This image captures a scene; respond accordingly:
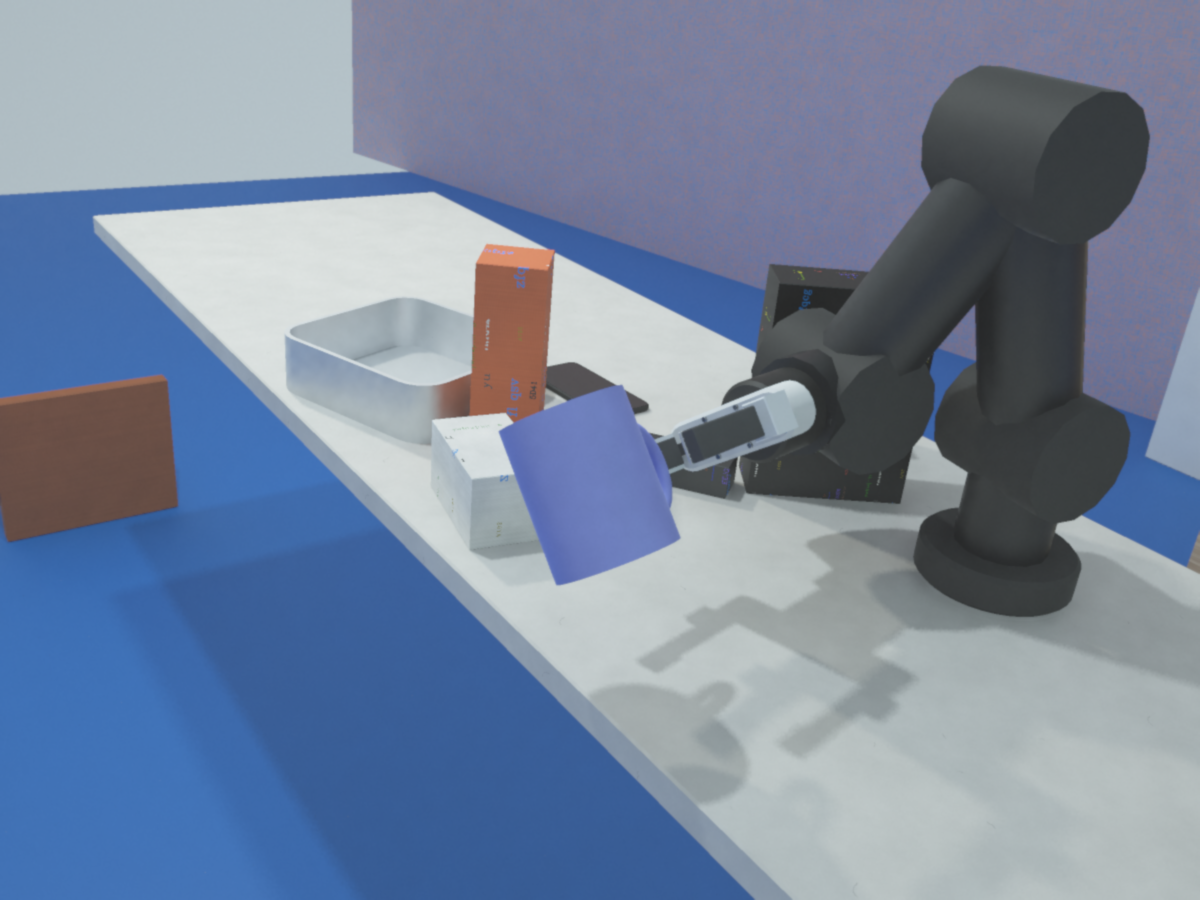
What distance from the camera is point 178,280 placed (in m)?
1.599

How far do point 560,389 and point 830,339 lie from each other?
1.502ft

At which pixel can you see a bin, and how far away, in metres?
(392, 349), 1.422 metres

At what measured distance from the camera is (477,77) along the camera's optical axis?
5321 millimetres

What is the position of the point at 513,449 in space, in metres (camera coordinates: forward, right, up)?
(0.753, -0.057, 0.000)

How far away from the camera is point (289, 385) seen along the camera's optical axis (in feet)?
4.211

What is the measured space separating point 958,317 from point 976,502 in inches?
7.17

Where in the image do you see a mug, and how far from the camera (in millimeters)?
(592, 484), 731 millimeters

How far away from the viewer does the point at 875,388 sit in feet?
3.032

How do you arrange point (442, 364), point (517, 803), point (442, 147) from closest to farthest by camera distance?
point (442, 364) → point (517, 803) → point (442, 147)

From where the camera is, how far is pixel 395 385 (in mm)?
1176

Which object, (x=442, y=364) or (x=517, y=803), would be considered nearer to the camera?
(x=442, y=364)

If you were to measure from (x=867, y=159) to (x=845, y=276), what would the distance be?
3.153 m

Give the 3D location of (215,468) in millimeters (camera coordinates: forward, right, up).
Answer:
(2778, -935, -45)

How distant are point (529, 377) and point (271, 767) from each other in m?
1.047

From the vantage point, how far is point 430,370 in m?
1.370

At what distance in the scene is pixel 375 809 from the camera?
1.800m

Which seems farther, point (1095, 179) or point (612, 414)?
point (1095, 179)

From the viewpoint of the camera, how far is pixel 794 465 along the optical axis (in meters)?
1.140
